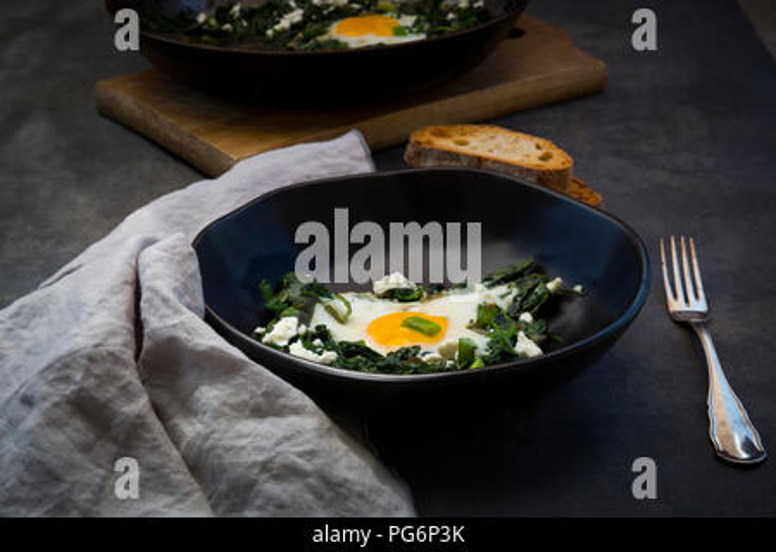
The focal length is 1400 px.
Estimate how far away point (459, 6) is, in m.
0.904
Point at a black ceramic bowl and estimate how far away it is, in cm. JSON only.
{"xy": [431, 200], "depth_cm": 67.9}
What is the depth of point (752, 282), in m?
0.679
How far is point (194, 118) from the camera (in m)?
0.832
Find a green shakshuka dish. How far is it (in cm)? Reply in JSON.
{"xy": [413, 323], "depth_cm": 57.6}
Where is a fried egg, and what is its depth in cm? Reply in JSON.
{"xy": [392, 316], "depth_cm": 59.1}
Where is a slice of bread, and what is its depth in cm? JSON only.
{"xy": [492, 152], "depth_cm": 77.5}
